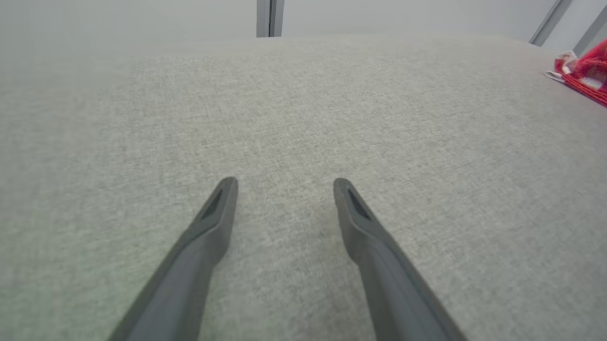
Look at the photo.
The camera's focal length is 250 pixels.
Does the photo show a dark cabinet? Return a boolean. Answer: False
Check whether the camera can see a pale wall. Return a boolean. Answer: True
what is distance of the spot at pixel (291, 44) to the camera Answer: Approximately 24.4 cm.
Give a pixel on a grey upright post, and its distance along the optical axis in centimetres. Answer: (269, 13), 55.2 cm
